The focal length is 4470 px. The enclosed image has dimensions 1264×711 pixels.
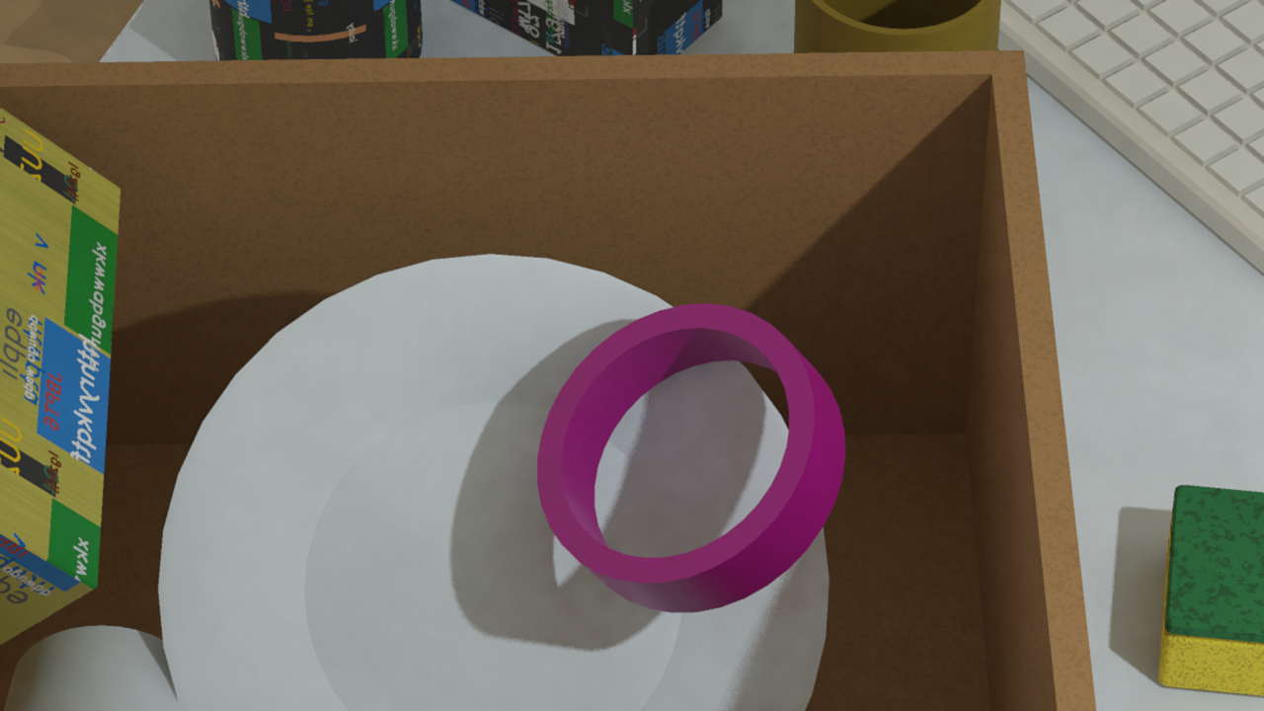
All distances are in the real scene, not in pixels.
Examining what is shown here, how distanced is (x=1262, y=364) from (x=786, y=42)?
232mm

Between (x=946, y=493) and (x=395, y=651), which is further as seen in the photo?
(x=946, y=493)

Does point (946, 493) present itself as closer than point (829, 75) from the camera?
No

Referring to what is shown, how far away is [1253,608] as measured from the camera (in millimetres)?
1434

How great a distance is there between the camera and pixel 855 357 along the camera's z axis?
150.1cm

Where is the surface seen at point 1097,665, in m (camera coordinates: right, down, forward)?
(0.152, 0.101, 1.462)

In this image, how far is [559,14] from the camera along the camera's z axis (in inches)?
64.92

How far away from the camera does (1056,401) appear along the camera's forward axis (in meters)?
1.310

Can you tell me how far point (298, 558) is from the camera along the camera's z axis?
1.391 meters

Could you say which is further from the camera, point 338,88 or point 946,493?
point 946,493

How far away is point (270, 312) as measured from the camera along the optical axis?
1.481 meters

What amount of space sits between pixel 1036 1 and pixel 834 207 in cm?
24.2

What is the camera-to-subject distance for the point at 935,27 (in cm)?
151.8

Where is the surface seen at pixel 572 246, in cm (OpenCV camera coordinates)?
(-2.0, -3.6, 146.1)

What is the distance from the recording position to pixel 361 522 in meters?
1.395

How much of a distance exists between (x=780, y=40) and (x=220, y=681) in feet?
1.349

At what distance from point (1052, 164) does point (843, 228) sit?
190mm

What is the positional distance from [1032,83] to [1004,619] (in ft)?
1.065

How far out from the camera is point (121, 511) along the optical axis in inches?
59.30

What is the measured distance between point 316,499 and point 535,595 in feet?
0.245

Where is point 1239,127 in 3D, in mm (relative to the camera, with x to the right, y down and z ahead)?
(219, -82, 1613)
